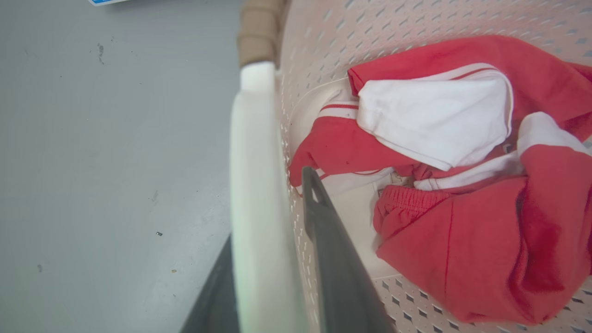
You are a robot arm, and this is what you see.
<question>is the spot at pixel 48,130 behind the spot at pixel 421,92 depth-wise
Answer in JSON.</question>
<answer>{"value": true}</answer>
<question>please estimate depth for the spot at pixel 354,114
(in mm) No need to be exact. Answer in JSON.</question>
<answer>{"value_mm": 237}</answer>
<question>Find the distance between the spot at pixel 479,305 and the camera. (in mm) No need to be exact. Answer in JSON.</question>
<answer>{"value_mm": 178}</answer>
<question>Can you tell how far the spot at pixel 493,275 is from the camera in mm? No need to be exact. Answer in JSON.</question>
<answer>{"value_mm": 172}</answer>
